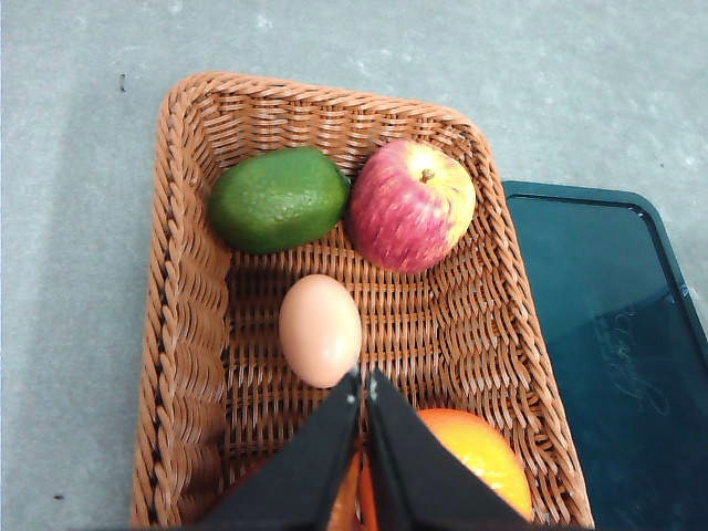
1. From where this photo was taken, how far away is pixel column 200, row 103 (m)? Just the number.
0.280
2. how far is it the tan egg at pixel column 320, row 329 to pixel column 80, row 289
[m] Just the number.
0.135
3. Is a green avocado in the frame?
Yes
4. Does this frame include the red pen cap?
No
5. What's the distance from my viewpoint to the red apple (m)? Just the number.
0.266
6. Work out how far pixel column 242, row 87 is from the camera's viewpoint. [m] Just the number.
0.286
